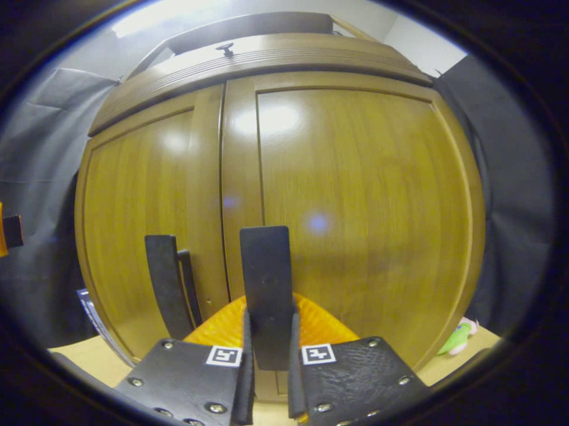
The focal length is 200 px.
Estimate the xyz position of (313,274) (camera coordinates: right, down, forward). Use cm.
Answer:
(2.5, 5.9, 15.2)

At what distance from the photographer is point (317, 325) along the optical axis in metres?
0.091

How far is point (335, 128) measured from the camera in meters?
0.158

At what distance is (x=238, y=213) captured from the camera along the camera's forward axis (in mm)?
155

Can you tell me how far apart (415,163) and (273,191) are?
14.7 centimetres

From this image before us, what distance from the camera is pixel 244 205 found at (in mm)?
155

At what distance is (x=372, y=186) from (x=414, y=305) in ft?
0.500

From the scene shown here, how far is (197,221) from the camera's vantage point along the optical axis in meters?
0.157

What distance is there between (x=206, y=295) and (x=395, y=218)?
19.1cm

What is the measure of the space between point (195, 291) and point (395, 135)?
0.861 ft

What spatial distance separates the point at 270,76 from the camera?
16.2 centimetres

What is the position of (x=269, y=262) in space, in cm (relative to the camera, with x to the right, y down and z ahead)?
(-0.8, 3.2, 10.5)

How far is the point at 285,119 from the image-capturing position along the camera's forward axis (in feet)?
0.524

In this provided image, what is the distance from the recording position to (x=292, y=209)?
0.509 feet

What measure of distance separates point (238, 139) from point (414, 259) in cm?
21.2

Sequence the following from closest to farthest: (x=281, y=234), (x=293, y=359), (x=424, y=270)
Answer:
(x=293, y=359) < (x=281, y=234) < (x=424, y=270)

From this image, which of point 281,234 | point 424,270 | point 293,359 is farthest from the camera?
point 424,270

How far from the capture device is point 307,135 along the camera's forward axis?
0.158m

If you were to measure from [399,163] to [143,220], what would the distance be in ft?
0.884

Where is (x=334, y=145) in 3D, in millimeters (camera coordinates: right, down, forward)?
(46, -69, 157)

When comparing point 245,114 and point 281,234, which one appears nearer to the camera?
point 281,234

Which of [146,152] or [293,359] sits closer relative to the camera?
[293,359]

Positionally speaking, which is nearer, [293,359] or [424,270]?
[293,359]
